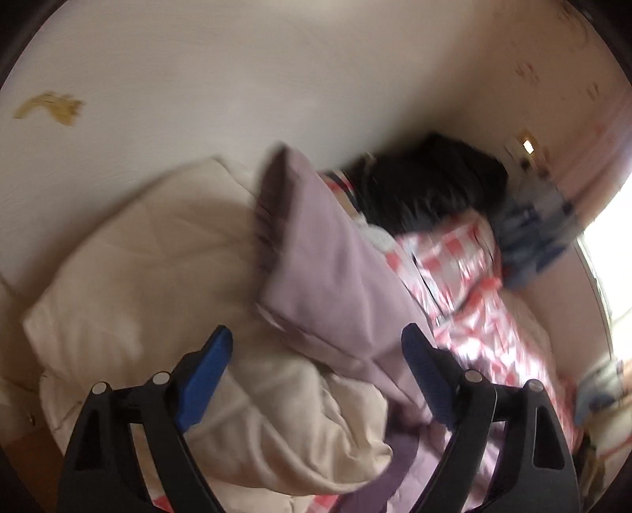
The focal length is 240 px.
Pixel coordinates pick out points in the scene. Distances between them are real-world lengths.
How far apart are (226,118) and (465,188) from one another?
1.927ft

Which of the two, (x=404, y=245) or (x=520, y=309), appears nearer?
(x=404, y=245)

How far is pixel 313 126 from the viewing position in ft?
1.265

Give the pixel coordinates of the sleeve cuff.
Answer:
(273, 220)

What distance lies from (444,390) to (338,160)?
1.722ft

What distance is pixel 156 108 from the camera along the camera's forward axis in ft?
0.583

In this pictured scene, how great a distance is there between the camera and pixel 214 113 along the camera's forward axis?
0.240 m

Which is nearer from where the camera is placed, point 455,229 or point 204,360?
point 204,360

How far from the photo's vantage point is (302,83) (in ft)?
0.945

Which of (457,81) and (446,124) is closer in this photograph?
(457,81)

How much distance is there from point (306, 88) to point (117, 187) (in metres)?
0.301

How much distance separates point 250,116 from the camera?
0.933ft

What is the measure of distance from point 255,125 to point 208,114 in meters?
0.083

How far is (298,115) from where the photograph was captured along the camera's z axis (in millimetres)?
343

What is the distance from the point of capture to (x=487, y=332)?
1.953 ft

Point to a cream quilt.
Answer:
(138, 276)

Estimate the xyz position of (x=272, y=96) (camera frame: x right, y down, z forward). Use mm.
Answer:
(-62, -237, 280)

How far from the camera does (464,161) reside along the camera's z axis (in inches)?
24.31

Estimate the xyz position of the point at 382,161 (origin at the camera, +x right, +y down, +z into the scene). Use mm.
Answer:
(156, -245, 528)
